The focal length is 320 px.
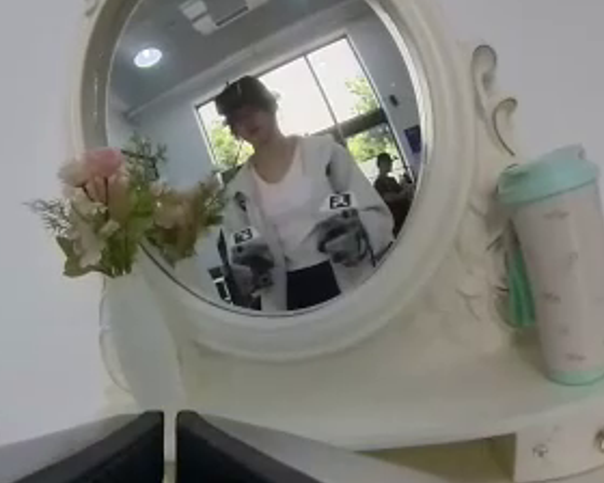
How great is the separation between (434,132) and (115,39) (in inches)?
18.68

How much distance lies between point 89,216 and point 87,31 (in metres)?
0.353

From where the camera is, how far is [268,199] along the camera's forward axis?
427 mm

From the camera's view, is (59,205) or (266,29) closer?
(59,205)

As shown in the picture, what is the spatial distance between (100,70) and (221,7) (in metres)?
0.212

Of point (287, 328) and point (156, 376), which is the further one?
point (287, 328)

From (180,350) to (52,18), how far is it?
64.6 centimetres

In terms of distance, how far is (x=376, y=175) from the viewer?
40.4 centimetres

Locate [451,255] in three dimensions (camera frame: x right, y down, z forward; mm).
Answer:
(163, 14, 369)

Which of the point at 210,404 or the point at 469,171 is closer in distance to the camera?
the point at 469,171

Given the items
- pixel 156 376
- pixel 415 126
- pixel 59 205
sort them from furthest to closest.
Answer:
pixel 415 126
pixel 156 376
pixel 59 205

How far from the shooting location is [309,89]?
1.345 ft

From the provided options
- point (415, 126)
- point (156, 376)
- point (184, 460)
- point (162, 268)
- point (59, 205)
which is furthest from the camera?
point (162, 268)

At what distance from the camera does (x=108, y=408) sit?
438 millimetres

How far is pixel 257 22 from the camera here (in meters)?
0.408

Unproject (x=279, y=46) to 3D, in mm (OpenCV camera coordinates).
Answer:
(-15, -256, 409)

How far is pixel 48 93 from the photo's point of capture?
43.7 centimetres

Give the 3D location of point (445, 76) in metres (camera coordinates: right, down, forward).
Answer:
(0.161, -0.172, 0.347)

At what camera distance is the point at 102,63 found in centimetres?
41.7

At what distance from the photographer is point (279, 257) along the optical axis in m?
0.426

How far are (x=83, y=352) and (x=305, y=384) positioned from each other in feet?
1.290

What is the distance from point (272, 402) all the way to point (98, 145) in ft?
1.480

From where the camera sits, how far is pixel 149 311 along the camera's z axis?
0.343 meters
